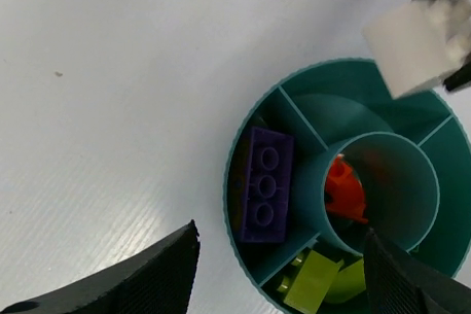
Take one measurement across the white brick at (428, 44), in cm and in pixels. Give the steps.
Actual size ≈ 3.3 cm
Endpoints: (407, 2), (445, 78)
Apparent size = √((445 − 407)² + (78 − 2)²) = 85 px
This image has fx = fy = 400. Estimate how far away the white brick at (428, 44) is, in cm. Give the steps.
Distance from the camera = focal length × actual size / apparent size = 400 × 3.3 / 85 = 15.5 cm
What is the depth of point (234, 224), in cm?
22.0
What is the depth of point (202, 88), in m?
0.290
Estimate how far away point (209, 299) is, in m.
0.289
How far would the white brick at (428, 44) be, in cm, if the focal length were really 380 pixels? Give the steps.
Distance from the camera = focal length × actual size / apparent size = 380 × 3.3 / 85 = 14.8 cm
